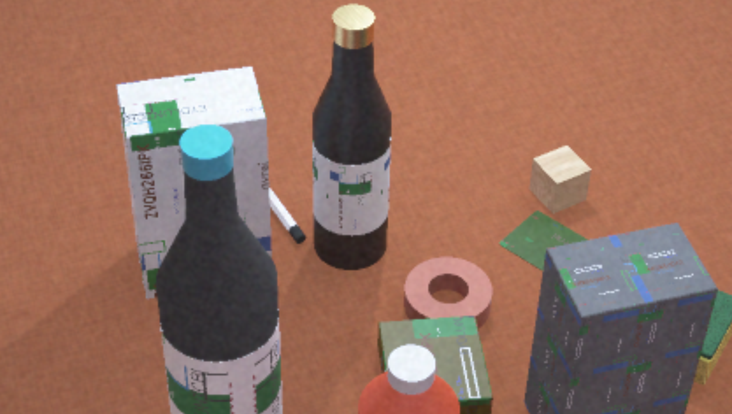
From the lens, the bottle at x=220, y=332 is about 91.1 cm away.
For point x=511, y=383 versus point x=509, y=162, closer to the camera is point x=511, y=383.
Point x=378, y=174 appears at a camera distance of 113.1 cm.
The estimated depth of point x=402, y=100 from the camera is 134.7 cm.
Point x=380, y=102 has a depth from the camera of 109.8 cm.
